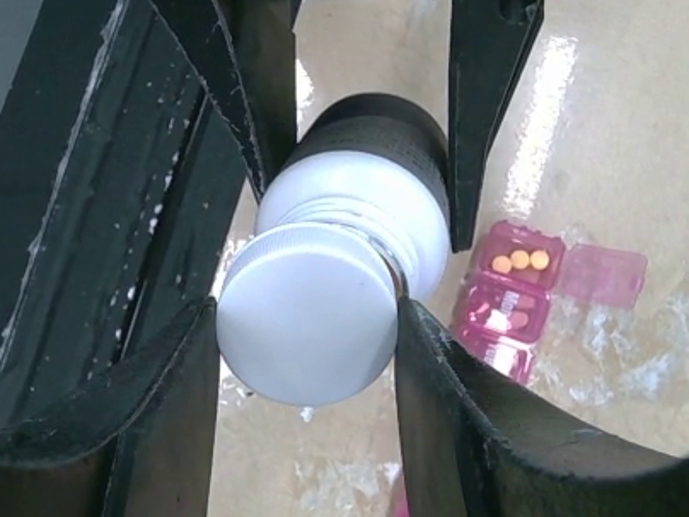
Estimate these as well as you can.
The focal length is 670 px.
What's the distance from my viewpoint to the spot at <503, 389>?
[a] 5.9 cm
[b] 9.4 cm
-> [b]
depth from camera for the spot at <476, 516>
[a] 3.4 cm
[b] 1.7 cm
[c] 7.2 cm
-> [c]
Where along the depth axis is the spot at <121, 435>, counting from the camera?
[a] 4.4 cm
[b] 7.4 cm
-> [b]
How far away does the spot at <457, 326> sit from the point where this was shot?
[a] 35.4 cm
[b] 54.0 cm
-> [a]
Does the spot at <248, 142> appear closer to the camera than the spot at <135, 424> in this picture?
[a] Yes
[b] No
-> [b]
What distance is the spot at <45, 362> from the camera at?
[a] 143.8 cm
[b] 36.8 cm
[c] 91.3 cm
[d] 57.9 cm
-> [b]
